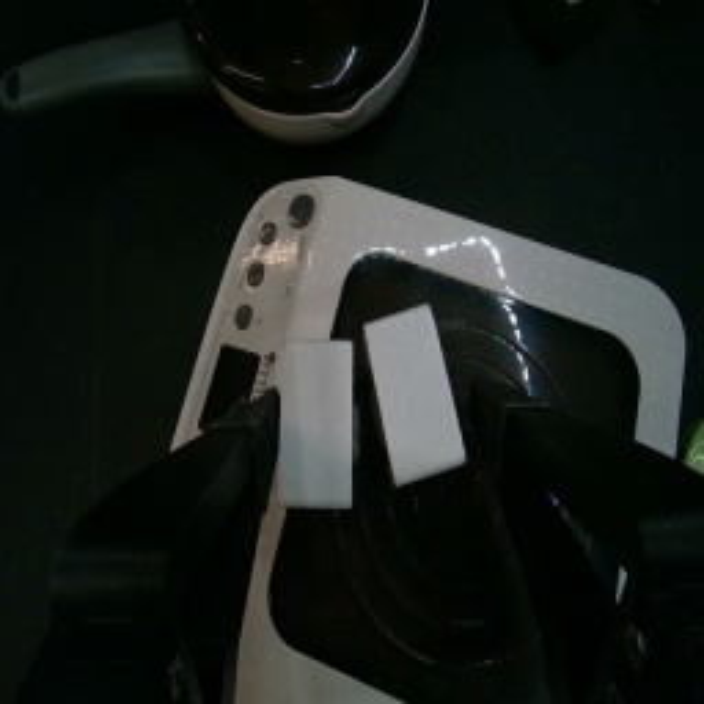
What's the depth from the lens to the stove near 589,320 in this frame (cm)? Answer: About 16.5 cm.
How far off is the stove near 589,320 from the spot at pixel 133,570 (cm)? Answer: About 16.2 cm.
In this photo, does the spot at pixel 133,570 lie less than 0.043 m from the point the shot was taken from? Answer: No.
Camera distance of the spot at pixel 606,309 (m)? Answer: About 0.165 m.
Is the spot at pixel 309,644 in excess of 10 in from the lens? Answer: No.
